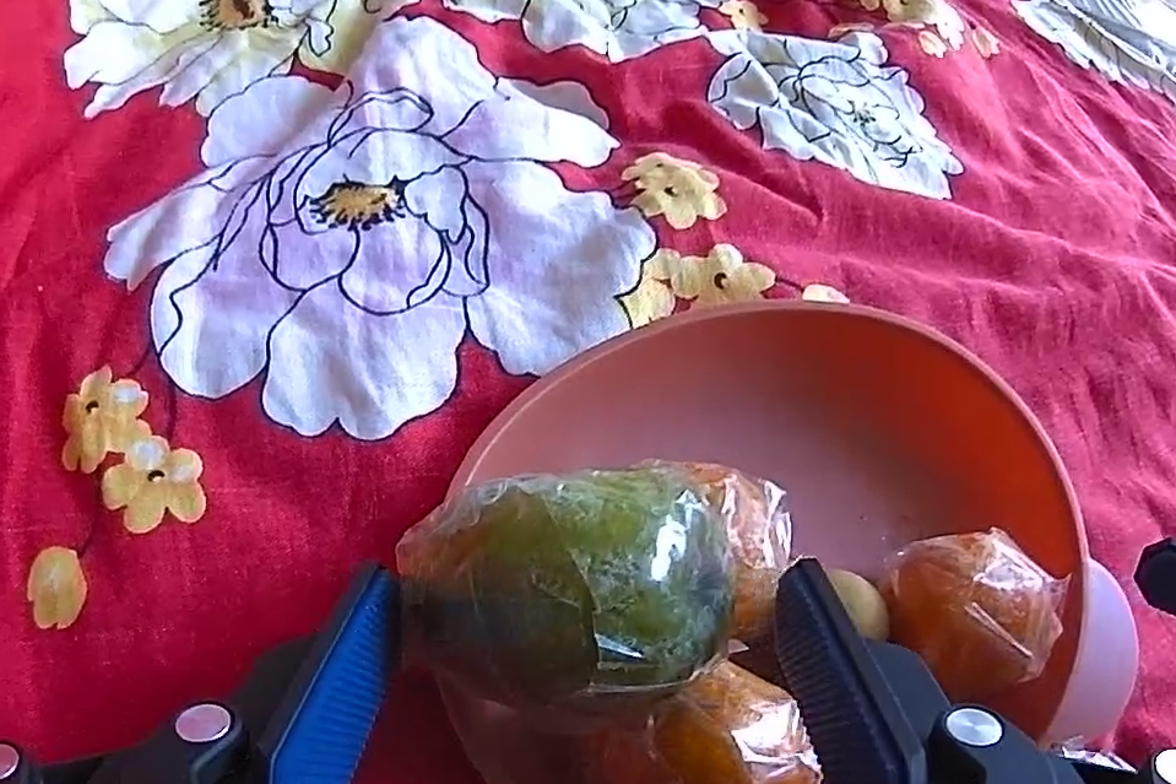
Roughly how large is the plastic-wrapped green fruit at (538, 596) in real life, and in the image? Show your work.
Actual span ≈ 5.1 cm
Opposite edges: (406, 608), (730, 580)
Span in pixels = sqrt((730 - 406)^2 + (608 - 580)^2) = 325 px
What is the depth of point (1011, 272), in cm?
23.0
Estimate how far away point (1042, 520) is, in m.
0.16
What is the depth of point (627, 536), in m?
0.10
